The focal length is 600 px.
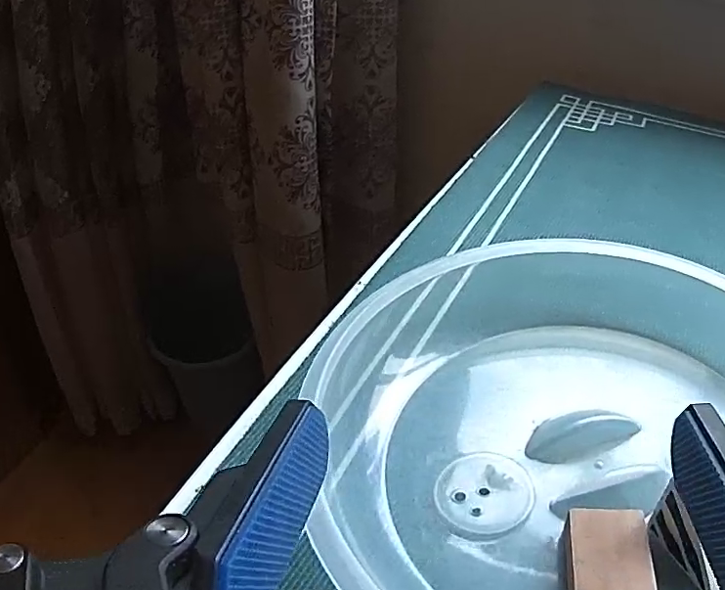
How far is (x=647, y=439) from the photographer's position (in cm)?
22.4

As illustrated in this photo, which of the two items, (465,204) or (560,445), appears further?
(465,204)

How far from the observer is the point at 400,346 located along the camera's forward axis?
10.34 inches

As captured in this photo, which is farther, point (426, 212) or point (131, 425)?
point (131, 425)

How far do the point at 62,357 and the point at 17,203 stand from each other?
0.288m

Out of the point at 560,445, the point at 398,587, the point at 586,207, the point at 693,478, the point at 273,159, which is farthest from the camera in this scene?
the point at 273,159

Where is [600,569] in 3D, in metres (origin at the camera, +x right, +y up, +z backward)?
(0.071, -0.090, -0.168)

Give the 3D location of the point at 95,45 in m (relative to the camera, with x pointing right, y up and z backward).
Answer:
(-0.370, 0.312, -0.693)

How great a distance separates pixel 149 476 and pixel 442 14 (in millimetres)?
926

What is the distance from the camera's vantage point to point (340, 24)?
2.144ft

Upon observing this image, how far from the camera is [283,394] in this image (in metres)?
0.256

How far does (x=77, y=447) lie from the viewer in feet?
3.619

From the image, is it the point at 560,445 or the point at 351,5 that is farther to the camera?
the point at 351,5

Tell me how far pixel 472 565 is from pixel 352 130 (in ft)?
1.982

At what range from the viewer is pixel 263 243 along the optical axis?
0.781 meters

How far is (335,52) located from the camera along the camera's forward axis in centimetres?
66.2

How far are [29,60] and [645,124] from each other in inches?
29.38

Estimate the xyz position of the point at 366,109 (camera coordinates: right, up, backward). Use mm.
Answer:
(1, 222, -702)

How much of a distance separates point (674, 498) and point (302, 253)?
2.051ft

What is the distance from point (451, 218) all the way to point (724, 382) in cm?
19.1

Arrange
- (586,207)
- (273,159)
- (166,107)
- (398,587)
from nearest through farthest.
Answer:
(398,587) < (586,207) < (273,159) < (166,107)

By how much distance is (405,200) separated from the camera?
804 millimetres

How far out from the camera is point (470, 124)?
69.4cm
